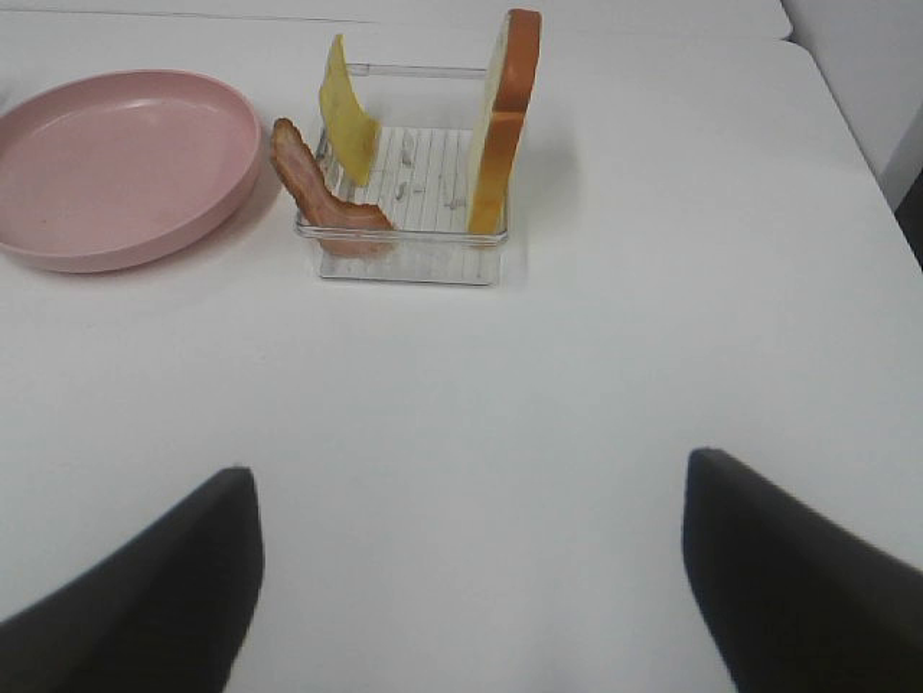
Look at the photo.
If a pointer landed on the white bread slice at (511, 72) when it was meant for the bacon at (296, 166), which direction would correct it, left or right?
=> left
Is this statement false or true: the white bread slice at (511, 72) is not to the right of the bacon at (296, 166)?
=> false
